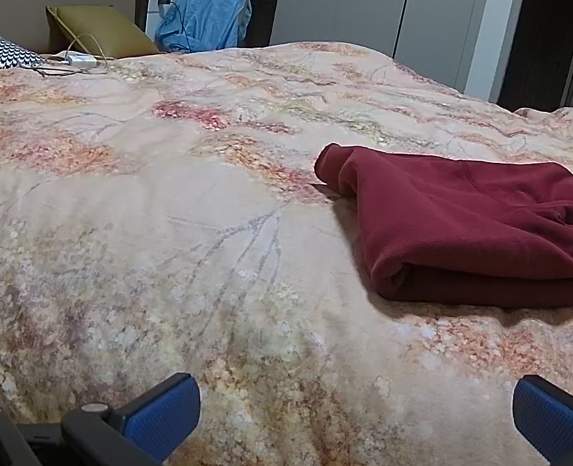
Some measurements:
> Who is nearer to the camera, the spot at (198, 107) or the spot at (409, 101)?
Of the spot at (198, 107) and the spot at (409, 101), the camera is closer to the spot at (198, 107).
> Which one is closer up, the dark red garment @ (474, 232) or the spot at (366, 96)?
For the dark red garment @ (474, 232) versus the spot at (366, 96), closer to the camera is the dark red garment @ (474, 232).
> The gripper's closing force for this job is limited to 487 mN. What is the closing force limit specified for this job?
The closing force limit is 487 mN.
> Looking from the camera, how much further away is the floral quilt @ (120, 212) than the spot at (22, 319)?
Along the optical axis, the floral quilt @ (120, 212) is offset behind the spot at (22, 319) by 3.0 inches.
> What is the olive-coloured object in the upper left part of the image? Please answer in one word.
Cushion
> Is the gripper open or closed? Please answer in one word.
Open
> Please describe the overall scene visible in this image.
The image shows a broad surface covered with cream fabric bearing a mottled floral pattern, on which a folded dark red cloth item rests. An olive-coloured cushion, a blue cloth item and a small white object with a cable are visible towards the back. Two blue-padded gripper fingers appear at the lower edge of the image.
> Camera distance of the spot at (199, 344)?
The spot at (199, 344) has a depth from the camera of 11.1 inches.
